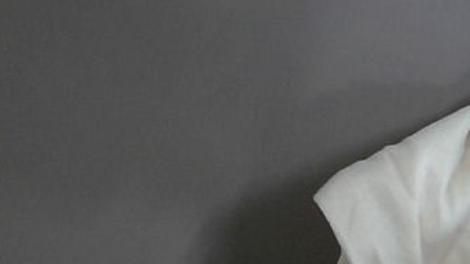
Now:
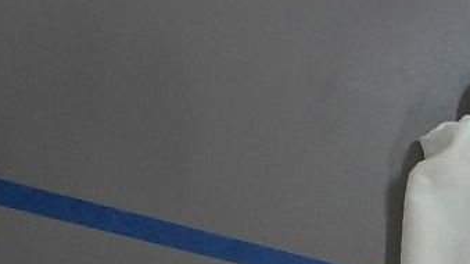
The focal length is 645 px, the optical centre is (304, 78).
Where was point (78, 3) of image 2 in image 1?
out of view
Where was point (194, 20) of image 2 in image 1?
out of view
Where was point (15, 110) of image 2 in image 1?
out of view
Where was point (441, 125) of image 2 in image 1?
out of view
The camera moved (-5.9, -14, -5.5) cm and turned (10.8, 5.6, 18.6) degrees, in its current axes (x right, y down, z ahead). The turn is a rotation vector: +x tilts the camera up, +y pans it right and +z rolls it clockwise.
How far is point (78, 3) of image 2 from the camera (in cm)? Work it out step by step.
Match in image 1: out of view, so can't triangulate
Estimated depth ≈ 29.5 cm
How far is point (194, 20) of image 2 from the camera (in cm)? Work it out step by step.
Match in image 1: out of view, so can't triangulate
Estimated depth ≈ 31.1 cm
